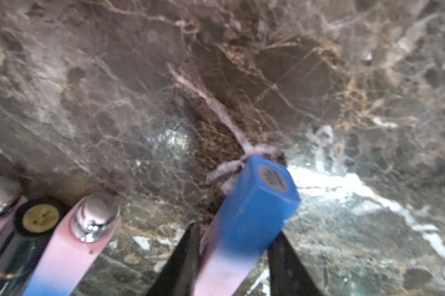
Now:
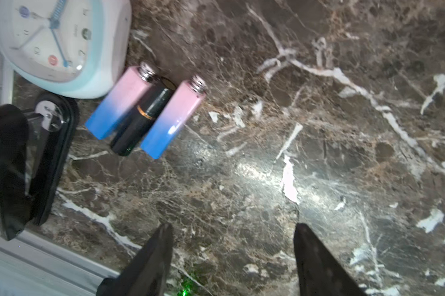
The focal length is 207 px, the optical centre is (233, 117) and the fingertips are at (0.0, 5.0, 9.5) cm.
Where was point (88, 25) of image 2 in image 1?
out of view
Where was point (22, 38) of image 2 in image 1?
out of view
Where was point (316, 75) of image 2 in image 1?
[313, 184]
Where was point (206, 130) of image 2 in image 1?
[135, 259]
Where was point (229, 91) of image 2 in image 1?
[161, 209]
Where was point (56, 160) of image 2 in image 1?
out of view
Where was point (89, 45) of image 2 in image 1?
out of view
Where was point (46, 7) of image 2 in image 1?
out of view
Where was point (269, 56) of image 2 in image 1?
[227, 157]
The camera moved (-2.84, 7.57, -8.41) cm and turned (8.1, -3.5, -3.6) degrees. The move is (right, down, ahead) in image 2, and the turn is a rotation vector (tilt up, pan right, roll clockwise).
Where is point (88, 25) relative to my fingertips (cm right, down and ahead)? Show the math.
Match in image 1: out of view, so can't triangulate
Depth ≈ 14.9 cm
Right of the camera ≈ -10.5 cm
Down from the camera ≈ -6.2 cm
From the fingertips = (right, down, depth) - fingertips = (-10.5, -6.2, 14.9) - (0.0, 5.0, 9.5) = (-10.5, -11.2, 5.4) cm
Between the fingers? no
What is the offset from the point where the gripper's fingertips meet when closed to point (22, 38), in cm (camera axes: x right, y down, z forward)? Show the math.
Match in image 1: out of view, so can't triangulate
Depth ≈ 15.5 cm
Right of the camera ≈ -15.8 cm
Down from the camera ≈ -5.6 cm
From the fingertips = (right, down, depth) - fingertips = (-15.8, -5.6, 15.5) - (0.0, 5.0, 9.5) = (-15.8, -10.6, 6.0) cm
Between the fingers? no
